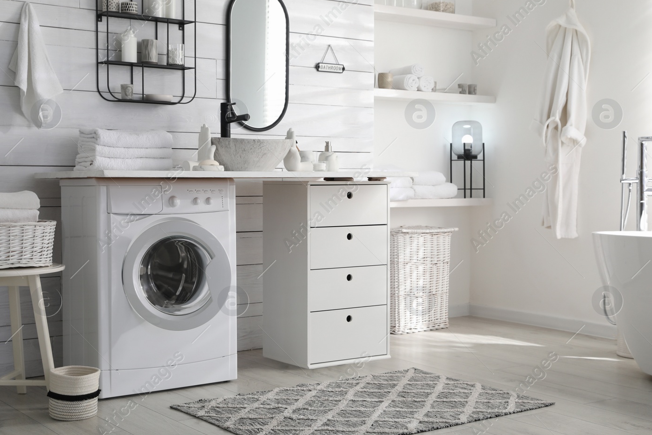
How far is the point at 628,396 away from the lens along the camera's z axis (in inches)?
108

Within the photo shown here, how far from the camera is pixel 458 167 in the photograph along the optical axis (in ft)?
15.3

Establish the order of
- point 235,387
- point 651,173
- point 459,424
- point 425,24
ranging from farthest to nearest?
point 425,24 → point 651,173 → point 235,387 → point 459,424

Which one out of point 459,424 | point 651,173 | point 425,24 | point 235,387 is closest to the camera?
point 459,424

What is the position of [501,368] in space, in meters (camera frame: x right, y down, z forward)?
(0.78, 0.67, 3.17)

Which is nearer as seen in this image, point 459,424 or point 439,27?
point 459,424

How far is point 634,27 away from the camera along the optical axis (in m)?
3.74

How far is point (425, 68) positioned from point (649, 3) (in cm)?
135

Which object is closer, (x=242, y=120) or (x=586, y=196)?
(x=242, y=120)

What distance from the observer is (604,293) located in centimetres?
369

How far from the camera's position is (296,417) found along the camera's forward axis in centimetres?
244

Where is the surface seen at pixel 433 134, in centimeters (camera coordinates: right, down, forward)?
(69, -53, 456)

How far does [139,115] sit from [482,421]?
1993 mm

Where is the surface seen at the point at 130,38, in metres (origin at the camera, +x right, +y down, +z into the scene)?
(-0.86, -0.79, 3.15)

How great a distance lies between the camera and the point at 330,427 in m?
2.35

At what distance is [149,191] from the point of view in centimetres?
273

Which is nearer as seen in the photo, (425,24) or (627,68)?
(627,68)

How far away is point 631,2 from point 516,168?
1139 mm

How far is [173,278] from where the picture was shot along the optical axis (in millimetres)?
2856

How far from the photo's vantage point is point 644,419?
2434mm

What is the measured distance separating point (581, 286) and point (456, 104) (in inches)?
54.7

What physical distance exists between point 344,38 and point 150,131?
128 centimetres

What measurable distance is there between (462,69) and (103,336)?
3023 millimetres
